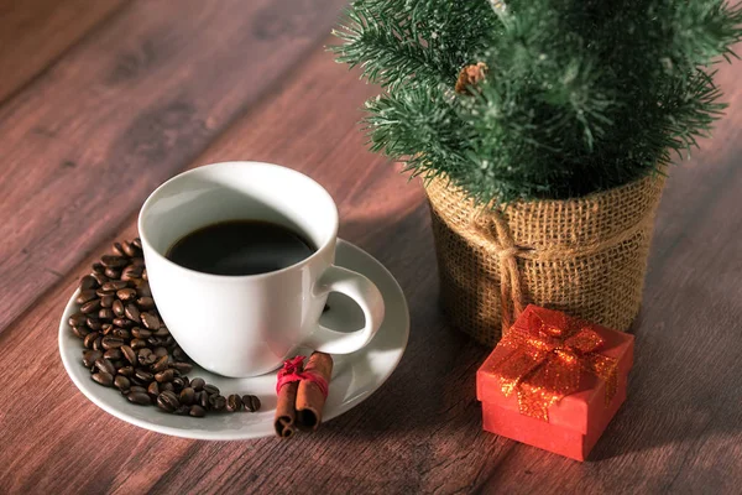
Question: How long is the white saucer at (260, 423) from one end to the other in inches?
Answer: roughly 5.4 inches

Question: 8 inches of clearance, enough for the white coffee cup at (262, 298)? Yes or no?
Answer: yes

